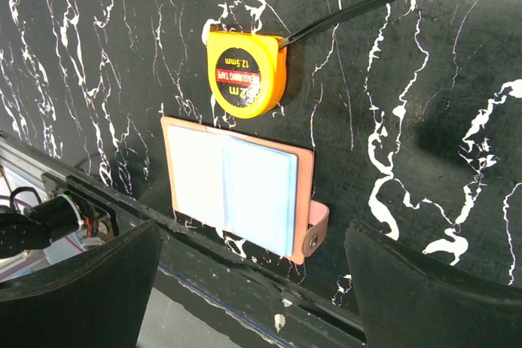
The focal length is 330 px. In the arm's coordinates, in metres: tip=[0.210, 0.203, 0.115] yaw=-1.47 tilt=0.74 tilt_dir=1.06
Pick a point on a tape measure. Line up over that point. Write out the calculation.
Tape measure: at (245, 56)
Spot straight below the gripper: (341, 156)
Error right in the picture ≈ -0.065 m
Error up in the picture ≈ 0.062 m
Picture right, in the arm's axes = (cos(yaw), sin(yaw)) = (cos(-1.47), sin(-1.47)) = (0.101, -0.995)
Picture up, in the arm's axes = (-sin(yaw), cos(yaw)) = (0.995, 0.101)
Move = error right · picture right + error up · picture up = -0.065 · (0.101, -0.995) + 0.062 · (0.995, 0.101) = (0.055, 0.071) m
Target = tip + move = (0.210, 0.203) + (0.055, 0.071) = (0.265, 0.274) m
Distance to move = √(0.055² + 0.071²) = 0.090 m
Already lined up (within 0.02 m)? 0.090 ≥ 0.02, so no
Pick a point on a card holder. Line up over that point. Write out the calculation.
Card holder: at (240, 176)
Spot straight below the gripper: (341, 156)
Error right in the picture ≈ -0.083 m
Error up in the picture ≈ -0.037 m
Picture right, in the arm's axes = (cos(yaw), sin(yaw)) = (cos(-1.47), sin(-1.47)) = (0.101, -0.995)
Picture up, in the arm's axes = (-sin(yaw), cos(yaw)) = (0.995, 0.101)
Move = error right · picture right + error up · picture up = -0.083 · (0.101, -0.995) + (-0.037) · (0.995, 0.101) = (-0.045, 0.079) m
Target = tip + move = (0.210, 0.203) + (-0.045, 0.079) = (0.165, 0.282) m
Distance to move = √((-0.045)² + 0.079²) = 0.091 m
Already lined up (within 0.02 m)? 0.091 ≥ 0.02, so no
